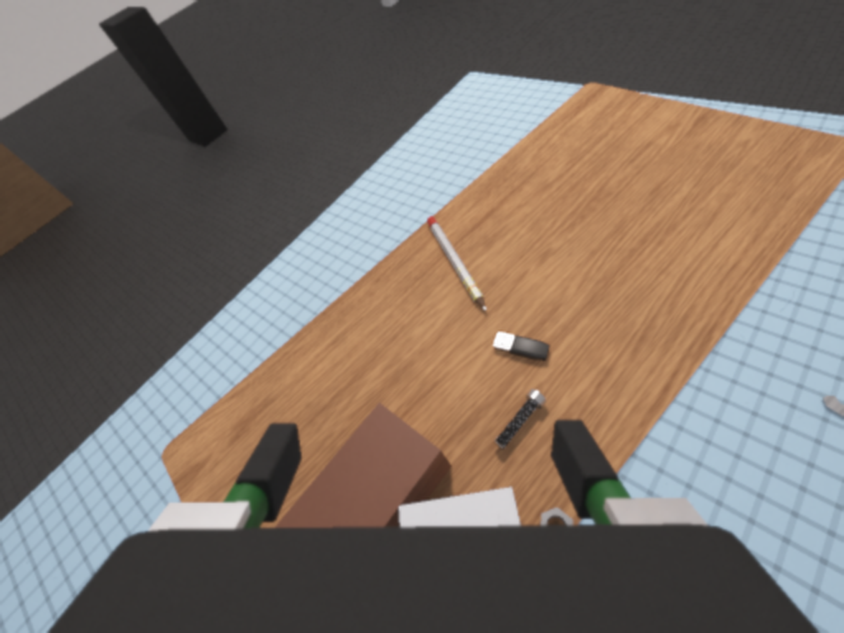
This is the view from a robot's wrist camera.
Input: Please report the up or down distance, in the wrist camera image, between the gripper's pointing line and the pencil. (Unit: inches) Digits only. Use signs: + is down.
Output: -0.7
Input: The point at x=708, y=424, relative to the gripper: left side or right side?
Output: right
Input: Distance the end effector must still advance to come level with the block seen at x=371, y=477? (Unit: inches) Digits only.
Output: 2.4
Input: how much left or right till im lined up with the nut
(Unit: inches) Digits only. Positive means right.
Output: 2.8
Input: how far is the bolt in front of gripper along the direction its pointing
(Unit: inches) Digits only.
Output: 3.7
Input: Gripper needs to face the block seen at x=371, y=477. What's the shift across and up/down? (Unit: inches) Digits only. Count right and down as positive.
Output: [-1.2, 2.8]
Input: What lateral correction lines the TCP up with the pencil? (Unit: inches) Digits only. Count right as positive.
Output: 1.1
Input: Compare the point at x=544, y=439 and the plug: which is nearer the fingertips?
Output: point at x=544, y=439
